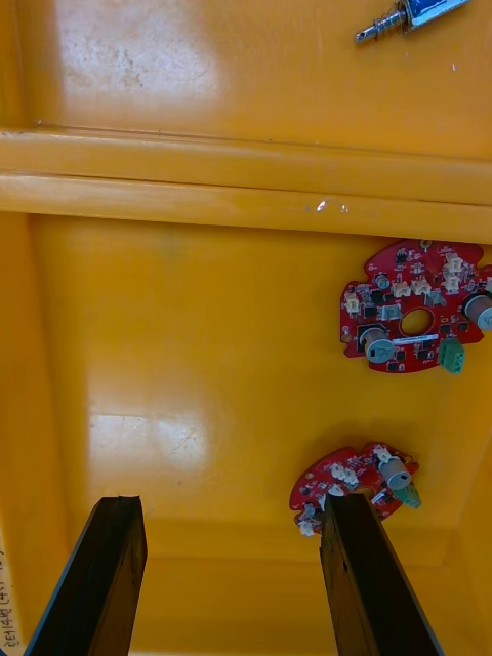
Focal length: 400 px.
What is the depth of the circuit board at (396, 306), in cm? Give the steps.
Physical size ≈ 7.1 cm
Opposite edges: (340, 306), (462, 306)
Apparent size = 462 - 340 = 122 px
Depth = focal length * physical size / apparent size = 400 * 7.1 / 122 = 23.3 cm
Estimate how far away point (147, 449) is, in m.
0.278
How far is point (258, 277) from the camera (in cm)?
23.4
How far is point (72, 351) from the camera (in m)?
0.251
